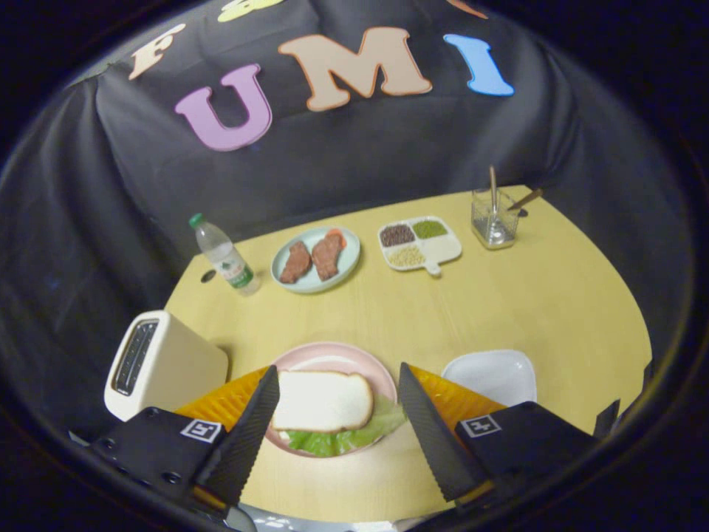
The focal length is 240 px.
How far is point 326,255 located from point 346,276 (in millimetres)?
77

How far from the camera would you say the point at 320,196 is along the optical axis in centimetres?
75.6

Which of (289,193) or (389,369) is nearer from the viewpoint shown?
(389,369)

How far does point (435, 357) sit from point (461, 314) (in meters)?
0.097

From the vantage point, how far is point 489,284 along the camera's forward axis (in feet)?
1.285

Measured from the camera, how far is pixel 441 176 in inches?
27.67

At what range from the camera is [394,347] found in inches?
13.62

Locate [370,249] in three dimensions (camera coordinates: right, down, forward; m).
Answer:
(0.036, -0.044, 0.550)

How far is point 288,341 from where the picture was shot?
1.295 ft

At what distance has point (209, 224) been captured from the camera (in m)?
0.405

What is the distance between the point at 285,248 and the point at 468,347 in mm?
476

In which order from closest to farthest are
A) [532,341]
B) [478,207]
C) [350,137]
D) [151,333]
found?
1. [151,333]
2. [532,341]
3. [478,207]
4. [350,137]

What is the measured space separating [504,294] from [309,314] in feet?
1.178

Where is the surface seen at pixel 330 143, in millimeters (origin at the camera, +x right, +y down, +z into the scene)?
(-65, -415, 629)

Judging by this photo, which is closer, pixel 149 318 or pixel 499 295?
pixel 149 318

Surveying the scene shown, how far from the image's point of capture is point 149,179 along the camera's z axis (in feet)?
1.896

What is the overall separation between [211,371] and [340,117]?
758mm

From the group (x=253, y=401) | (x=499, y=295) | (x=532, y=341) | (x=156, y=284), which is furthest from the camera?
(x=156, y=284)

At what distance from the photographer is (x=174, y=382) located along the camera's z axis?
0.730ft

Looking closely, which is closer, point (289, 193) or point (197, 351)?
point (197, 351)

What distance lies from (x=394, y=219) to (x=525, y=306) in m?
0.415

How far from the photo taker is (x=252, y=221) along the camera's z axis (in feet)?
2.624

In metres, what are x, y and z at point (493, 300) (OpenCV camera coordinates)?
(0.240, 0.064, 0.363)
